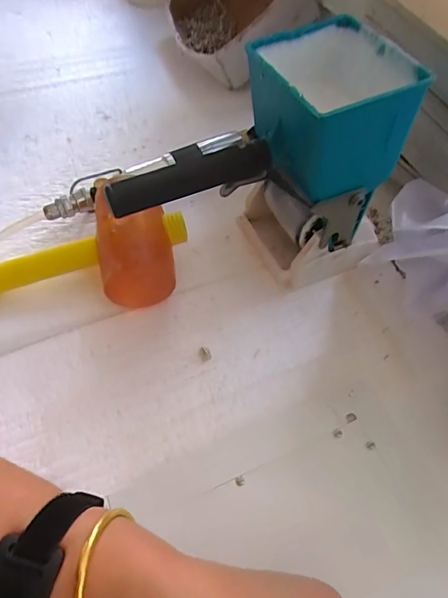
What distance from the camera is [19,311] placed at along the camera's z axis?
1.341 ft

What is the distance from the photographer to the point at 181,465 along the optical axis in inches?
12.70

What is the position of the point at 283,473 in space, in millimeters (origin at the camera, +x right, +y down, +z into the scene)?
(42, 124, 313)

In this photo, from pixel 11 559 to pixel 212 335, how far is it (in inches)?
8.87

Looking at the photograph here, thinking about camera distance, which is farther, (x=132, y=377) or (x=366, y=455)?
(x=132, y=377)

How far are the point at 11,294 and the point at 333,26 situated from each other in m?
0.360

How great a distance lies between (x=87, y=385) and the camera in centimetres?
36.8

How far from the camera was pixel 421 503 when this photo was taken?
305 millimetres

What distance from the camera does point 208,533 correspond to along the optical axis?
0.283 m

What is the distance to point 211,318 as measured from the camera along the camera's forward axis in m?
0.411

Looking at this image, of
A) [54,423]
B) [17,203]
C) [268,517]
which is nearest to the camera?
[268,517]

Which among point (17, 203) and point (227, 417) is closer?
point (227, 417)

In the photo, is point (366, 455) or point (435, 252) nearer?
point (366, 455)

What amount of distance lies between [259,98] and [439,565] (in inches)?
13.90

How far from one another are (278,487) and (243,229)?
25.4cm

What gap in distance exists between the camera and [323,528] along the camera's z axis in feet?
0.956

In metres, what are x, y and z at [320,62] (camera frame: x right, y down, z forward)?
(0.080, -0.196, 0.365)

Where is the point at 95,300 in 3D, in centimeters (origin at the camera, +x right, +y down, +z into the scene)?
(-11.9, 0.1, 40.8)

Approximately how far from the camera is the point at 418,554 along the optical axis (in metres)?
0.288

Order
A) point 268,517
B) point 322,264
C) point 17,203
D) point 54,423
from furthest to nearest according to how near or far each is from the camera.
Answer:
point 17,203, point 322,264, point 54,423, point 268,517

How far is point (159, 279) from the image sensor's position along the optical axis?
1.253 feet

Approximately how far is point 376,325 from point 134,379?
219 millimetres

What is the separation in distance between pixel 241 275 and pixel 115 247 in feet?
0.421
